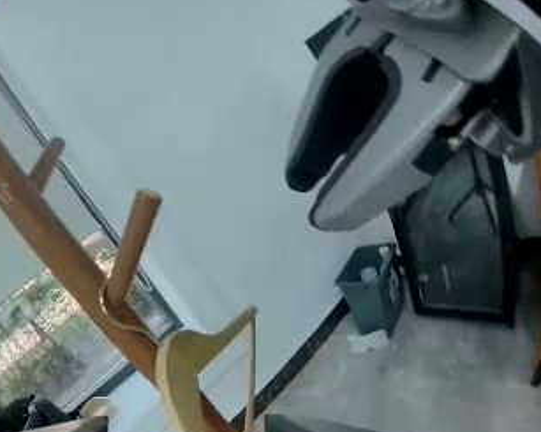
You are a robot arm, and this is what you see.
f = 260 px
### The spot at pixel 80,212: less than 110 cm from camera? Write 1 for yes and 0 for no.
1

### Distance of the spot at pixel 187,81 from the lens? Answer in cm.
90.5 cm.

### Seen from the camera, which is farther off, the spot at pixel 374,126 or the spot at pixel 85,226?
The spot at pixel 85,226.

